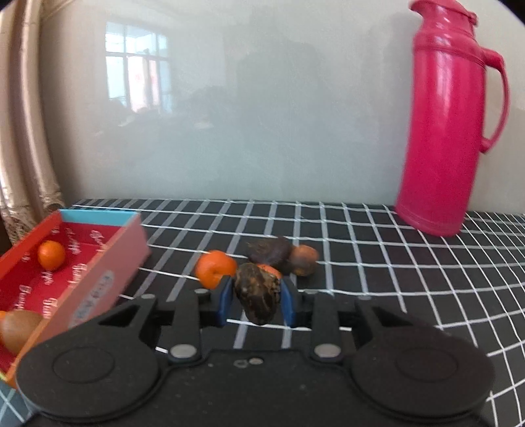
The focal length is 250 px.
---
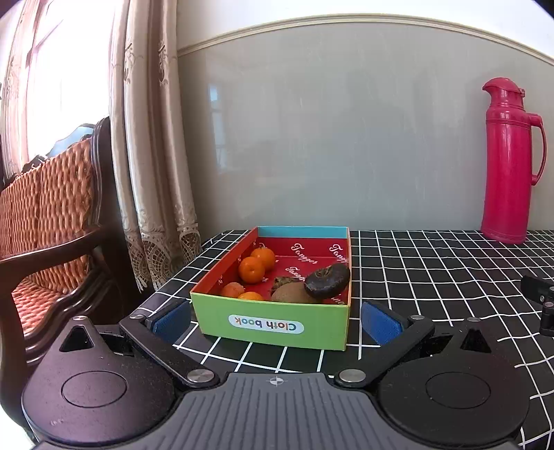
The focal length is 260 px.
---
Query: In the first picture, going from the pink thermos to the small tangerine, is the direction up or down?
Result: down
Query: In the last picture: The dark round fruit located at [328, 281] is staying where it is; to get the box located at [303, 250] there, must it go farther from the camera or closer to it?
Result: closer
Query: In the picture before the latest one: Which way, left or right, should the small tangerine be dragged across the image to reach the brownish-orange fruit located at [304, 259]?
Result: right
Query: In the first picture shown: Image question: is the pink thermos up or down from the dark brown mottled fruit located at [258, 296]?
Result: up
